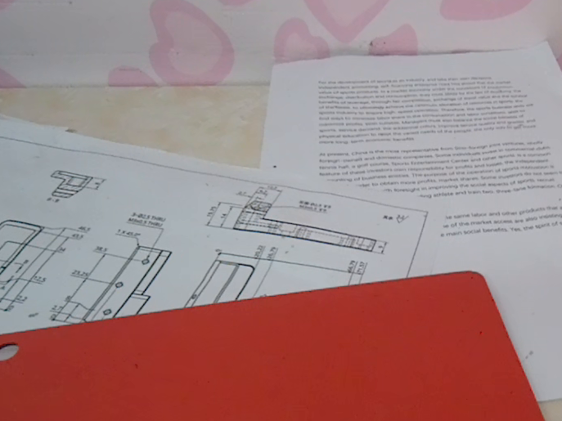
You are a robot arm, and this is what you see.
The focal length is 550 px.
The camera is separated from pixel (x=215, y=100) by 41.0 centimeters.
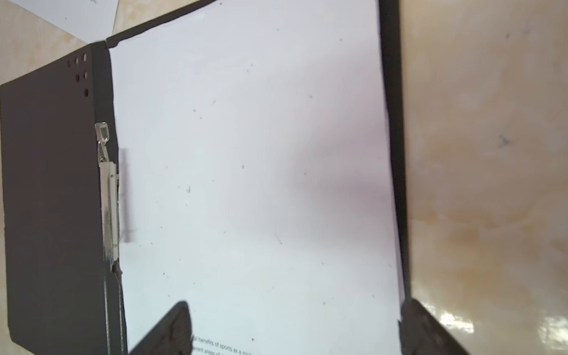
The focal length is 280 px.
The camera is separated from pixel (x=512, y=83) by 10.6 centimeters.
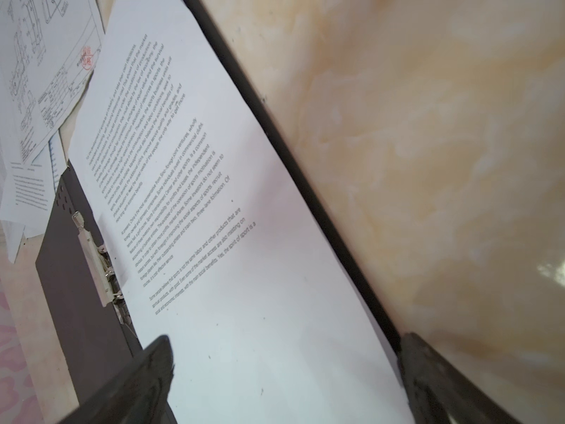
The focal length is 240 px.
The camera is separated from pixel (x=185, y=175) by 16.7 centimeters.
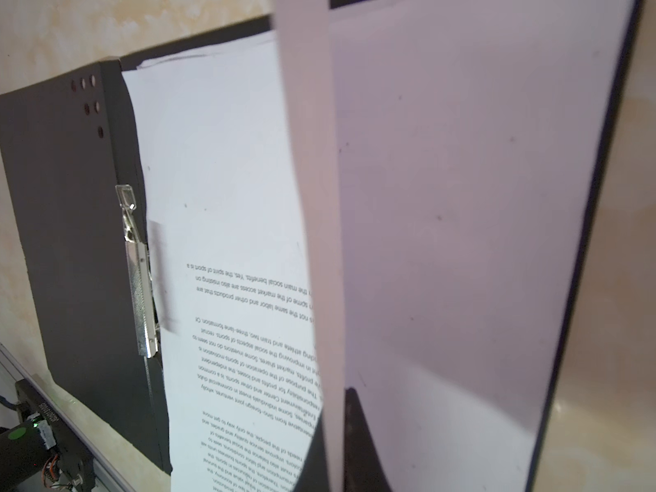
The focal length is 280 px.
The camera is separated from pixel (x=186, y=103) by 14.7 centimeters.
